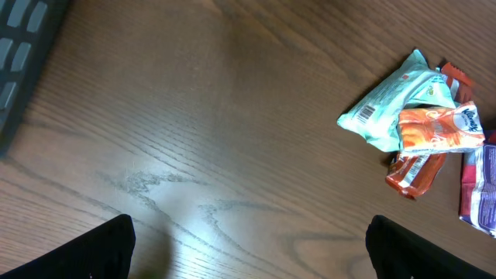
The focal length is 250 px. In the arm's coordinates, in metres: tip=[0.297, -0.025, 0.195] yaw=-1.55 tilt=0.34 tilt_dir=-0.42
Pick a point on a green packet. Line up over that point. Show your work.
Green packet: at (414, 87)
Going straight down, the gripper lands at: (223, 142)
Gap right in the picture ≈ 0.198 m
Gap up in the picture ≈ 0.064 m
Picture right, in the arm's axes = (cos(yaw), sin(yaw)) = (cos(-1.55), sin(-1.55)) = (0.021, -1.000)
Picture up, in the arm's axes = (-sin(yaw), cos(yaw)) = (1.000, 0.021)
Move = gap right * picture right + gap up * picture up = 0.198 * (0.021, -1.000) + 0.064 * (1.000, 0.021) = (0.068, -0.197) m
Goal = tip + move = (0.297, -0.025) + (0.068, -0.197) = (0.365, -0.222) m
Length of the move = sqrt(0.068^2 + (-0.197)^2) = 0.208 m
Lined up before moving (within 0.02 m)? 0.208 >= 0.02, so no
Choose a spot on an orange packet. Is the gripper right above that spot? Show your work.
Orange packet: at (439, 130)
Going straight down, the gripper lands at: (223, 142)
Gap right in the picture ≈ 0.223 m
Gap up in the picture ≈ 0.019 m
Picture right, in the arm's axes = (cos(yaw), sin(yaw)) = (cos(-1.55), sin(-1.55)) = (0.021, -1.000)
Picture up, in the arm's axes = (-sin(yaw), cos(yaw)) = (1.000, 0.021)
Move = gap right * picture right + gap up * picture up = 0.223 * (0.021, -1.000) + 0.019 * (1.000, 0.021) = (0.024, -0.223) m
Goal = tip + move = (0.297, -0.025) + (0.024, -0.223) = (0.321, -0.248) m
Length of the move = sqrt(0.024^2 + (-0.223)^2) = 0.224 m
Lined up (within 0.02 m)? 0.224 >= 0.02, so no
